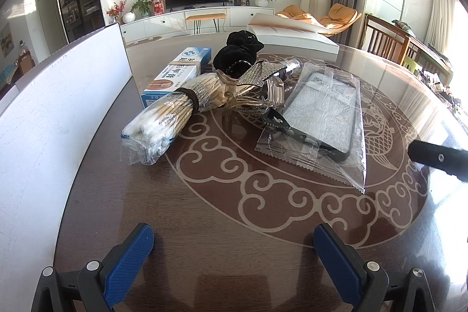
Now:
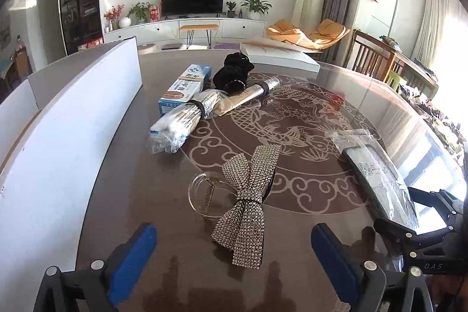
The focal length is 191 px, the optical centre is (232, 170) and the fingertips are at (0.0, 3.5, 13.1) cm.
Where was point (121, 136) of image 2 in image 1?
[98, 145]
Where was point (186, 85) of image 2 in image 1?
[178, 70]
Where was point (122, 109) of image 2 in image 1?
[102, 109]
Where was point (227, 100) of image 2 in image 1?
[230, 85]
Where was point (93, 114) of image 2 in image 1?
[63, 116]
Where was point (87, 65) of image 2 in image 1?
[59, 55]
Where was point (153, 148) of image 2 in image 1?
[131, 158]
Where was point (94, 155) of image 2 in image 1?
[63, 171]
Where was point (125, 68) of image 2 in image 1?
[106, 57]
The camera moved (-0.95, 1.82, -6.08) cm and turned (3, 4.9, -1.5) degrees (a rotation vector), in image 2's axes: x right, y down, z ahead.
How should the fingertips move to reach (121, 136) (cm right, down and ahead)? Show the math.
Same point in image 1: (98, 145)
Lens distortion: too large to triangulate
Depth by eye ≈ 21.4 cm
Right of the camera ≈ -14.2 cm
Down from the camera ≈ -4.4 cm
Offset = (right, down, depth) - fingertips = (-14.2, -4.4, 21.4) - (0.0, 3.5, 13.1) = (-14.2, -7.9, 8.3) cm
Between the fingers? no
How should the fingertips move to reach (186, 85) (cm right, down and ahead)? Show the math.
Same point in image 1: (178, 70)
Lens distortion: large, but it mostly cancels out here
Corrected for the turn = (178, 70) rotated by (-3, -4.9, 1.5) degrees = (164, 78)
Disparity in x = 164 - 186 = -22 px
Pixels from centre = 164 - 232 = -68 px
Depth = (focal length · move right - pixels from centre · move ahead) / disparity = (191 · (-0.95) - (-68) · (-6.08)) / (-22) = (-181.45 - 413.44) / (-22) = -594.89 / (-22) = 27.0 cm
Right of the camera ≈ -7.1 cm
Down from the camera ≈ -13.3 cm
Offset = (right, down, depth) - fingertips = (-7.1, -13.3, 27.0) - (0.0, 3.5, 13.1) = (-7.1, -16.8, 13.9) cm
Between the fingers? no
